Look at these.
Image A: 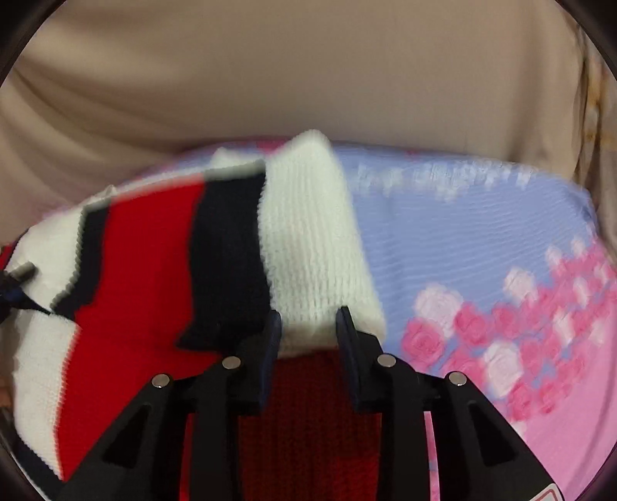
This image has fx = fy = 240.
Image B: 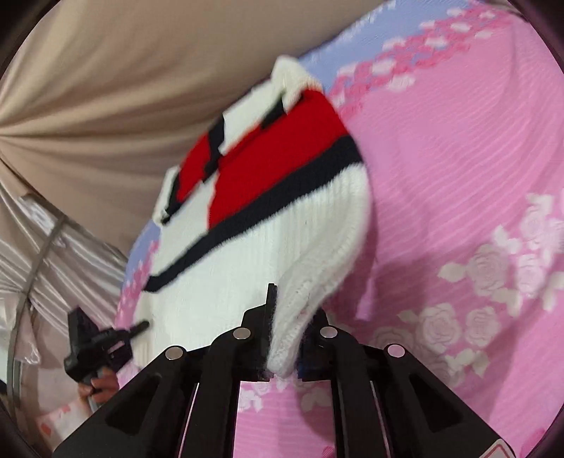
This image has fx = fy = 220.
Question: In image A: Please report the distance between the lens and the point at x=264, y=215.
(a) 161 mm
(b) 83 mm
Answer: a

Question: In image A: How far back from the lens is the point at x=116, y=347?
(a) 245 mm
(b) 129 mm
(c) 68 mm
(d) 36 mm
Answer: b

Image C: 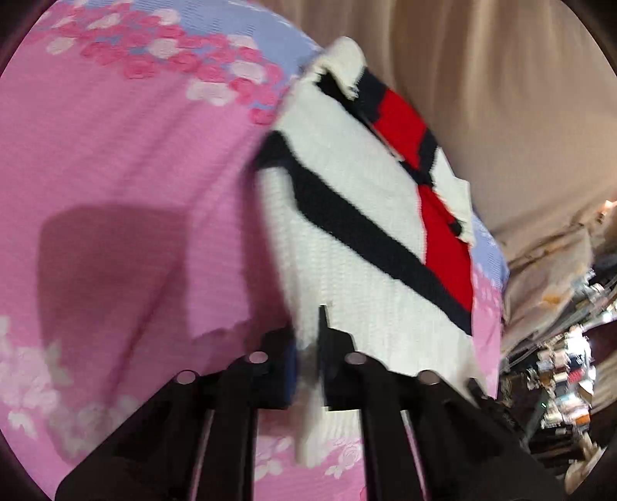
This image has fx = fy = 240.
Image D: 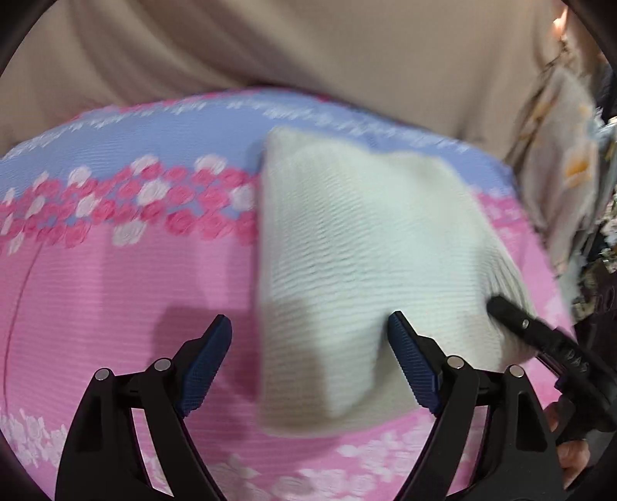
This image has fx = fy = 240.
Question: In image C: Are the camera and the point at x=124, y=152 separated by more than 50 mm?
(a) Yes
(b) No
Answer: a

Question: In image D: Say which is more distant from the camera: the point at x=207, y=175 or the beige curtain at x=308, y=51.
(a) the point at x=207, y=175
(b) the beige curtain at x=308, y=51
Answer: b

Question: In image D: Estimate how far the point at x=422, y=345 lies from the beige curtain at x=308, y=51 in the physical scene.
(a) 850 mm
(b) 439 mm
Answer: b

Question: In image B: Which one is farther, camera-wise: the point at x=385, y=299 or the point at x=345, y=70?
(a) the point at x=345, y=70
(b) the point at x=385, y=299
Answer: a

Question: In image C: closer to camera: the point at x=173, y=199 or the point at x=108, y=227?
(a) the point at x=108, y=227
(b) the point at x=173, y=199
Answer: a

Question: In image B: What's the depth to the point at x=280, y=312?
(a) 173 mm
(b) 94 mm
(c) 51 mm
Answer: b

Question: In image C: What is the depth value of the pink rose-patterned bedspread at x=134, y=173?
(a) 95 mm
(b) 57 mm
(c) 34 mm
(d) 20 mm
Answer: a

